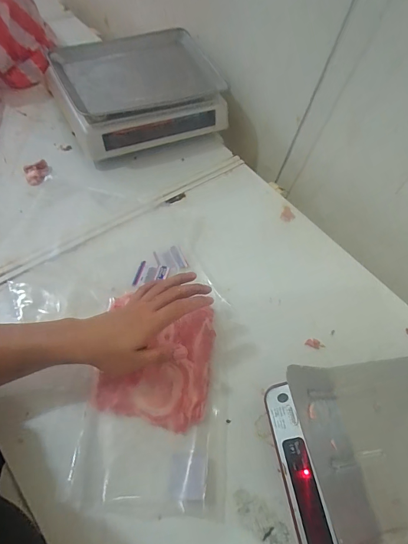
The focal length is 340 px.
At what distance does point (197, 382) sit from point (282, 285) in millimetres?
238

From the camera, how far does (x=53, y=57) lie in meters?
0.699

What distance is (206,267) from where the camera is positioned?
606 mm

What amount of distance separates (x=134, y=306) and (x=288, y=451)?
272 millimetres

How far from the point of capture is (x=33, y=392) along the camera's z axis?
470 mm

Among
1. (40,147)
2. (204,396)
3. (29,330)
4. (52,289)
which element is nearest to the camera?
(29,330)

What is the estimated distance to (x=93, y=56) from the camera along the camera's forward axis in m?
0.681

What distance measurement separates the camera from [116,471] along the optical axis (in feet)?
1.423

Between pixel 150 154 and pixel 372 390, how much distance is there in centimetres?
60.0

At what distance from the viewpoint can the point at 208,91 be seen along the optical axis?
0.708 m

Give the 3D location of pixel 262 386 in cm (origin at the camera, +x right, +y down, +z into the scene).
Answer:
(8.8, 17.1, 51.1)

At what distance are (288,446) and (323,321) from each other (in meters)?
0.222

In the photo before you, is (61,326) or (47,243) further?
(47,243)

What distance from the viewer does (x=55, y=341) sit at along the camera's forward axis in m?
0.405

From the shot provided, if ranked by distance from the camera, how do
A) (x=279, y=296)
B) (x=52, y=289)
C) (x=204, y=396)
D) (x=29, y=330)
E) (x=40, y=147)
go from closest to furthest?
(x=29, y=330) < (x=204, y=396) < (x=52, y=289) < (x=279, y=296) < (x=40, y=147)

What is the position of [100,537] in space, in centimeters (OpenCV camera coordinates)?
(-12.2, 31.4, 40.2)

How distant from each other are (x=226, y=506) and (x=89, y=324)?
11.36 inches

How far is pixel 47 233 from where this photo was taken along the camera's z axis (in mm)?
605

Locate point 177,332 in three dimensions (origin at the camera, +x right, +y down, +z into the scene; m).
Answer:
(-0.039, 0.090, 0.505)

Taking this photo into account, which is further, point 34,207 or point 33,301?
point 34,207

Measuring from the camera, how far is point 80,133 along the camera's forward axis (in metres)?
0.706

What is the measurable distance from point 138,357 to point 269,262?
1.079ft

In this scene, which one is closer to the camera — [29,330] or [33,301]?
[29,330]
